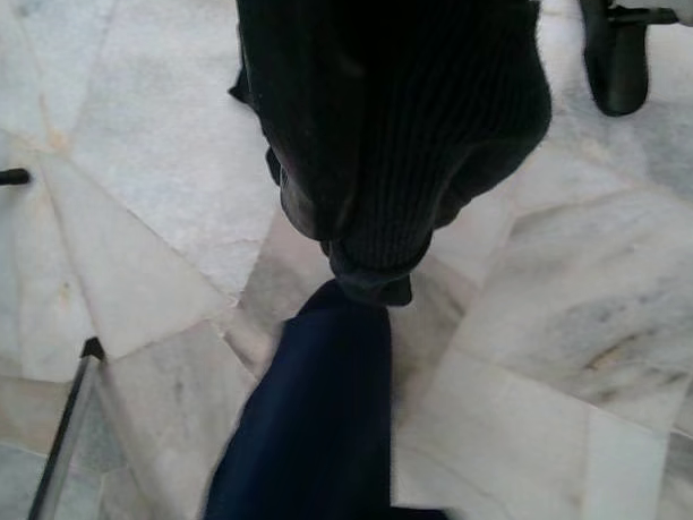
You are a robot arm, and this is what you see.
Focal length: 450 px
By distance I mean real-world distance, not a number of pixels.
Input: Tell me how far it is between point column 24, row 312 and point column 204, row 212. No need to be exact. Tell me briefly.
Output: Estimated: 348 millimetres.
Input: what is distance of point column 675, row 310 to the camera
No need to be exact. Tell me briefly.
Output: That's 613 millimetres.
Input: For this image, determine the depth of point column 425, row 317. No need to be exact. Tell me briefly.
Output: Maybe 636 millimetres.
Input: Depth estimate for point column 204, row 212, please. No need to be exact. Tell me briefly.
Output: Roughly 645 millimetres.
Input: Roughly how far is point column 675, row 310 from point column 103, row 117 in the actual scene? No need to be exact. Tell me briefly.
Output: Straight line: 834 millimetres.
